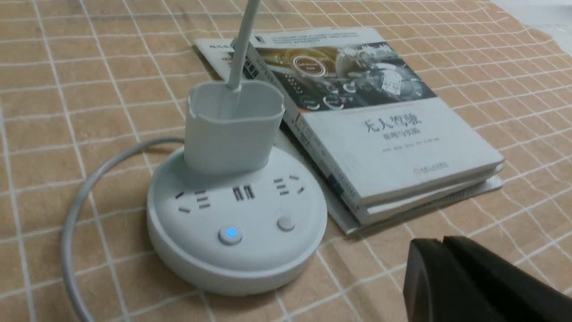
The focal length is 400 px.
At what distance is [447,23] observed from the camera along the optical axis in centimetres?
68.5

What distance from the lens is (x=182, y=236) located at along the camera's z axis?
0.883ft

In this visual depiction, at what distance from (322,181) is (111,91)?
224 millimetres

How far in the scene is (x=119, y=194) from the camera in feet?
1.041

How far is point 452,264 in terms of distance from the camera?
10.0 centimetres

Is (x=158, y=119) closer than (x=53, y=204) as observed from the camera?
No

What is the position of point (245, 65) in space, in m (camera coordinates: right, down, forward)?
(-0.048, -0.115, 0.461)

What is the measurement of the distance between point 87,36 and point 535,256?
1.653ft

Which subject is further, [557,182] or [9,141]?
[557,182]

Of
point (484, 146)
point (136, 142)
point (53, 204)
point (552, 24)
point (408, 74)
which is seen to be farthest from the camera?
point (552, 24)

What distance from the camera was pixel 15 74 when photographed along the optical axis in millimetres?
382

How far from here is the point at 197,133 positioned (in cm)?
28.2

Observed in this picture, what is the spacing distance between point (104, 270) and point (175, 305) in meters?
0.054

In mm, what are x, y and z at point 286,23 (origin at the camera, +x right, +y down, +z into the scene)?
(-2, -198, 565)

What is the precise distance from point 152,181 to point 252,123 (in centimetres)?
8.8

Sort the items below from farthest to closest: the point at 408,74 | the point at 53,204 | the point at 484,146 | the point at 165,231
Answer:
the point at 408,74 > the point at 484,146 > the point at 53,204 > the point at 165,231

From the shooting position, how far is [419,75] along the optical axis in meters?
0.547

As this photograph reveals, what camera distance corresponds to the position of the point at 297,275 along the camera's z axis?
0.985 feet

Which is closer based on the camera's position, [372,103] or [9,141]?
[9,141]

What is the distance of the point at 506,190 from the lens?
42.3 cm

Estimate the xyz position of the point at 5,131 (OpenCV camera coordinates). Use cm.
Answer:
(-23.4, -2.8, 33.5)

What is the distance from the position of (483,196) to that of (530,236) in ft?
0.178

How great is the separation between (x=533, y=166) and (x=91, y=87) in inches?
18.91
